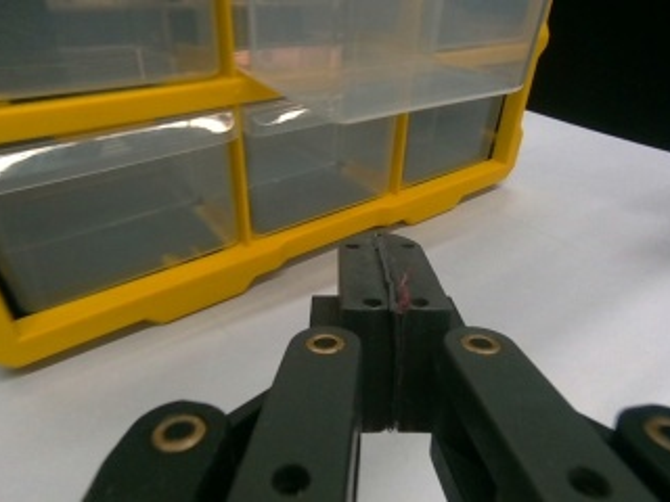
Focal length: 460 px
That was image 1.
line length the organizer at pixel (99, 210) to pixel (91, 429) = 9.6 cm
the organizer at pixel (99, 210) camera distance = 20.6 cm
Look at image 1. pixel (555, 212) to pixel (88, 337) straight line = 34.8 cm
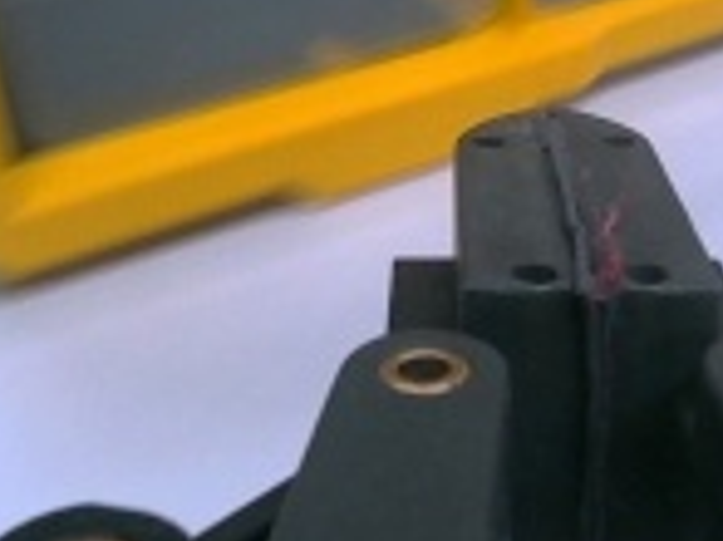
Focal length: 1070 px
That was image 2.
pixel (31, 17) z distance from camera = 19.3 cm
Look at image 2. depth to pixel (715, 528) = 7.5 cm
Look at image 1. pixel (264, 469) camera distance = 5.0 cm
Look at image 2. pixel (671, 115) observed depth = 26.8 cm
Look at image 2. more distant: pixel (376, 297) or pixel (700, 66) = Pixel (700, 66)
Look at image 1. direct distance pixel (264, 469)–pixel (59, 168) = 17.7 cm
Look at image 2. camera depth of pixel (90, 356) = 21.0 cm
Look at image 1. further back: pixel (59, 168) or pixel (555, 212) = Pixel (555, 212)
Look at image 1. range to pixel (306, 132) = 26.1 cm
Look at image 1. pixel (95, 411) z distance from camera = 19.8 cm
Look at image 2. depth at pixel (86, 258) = 23.0 cm
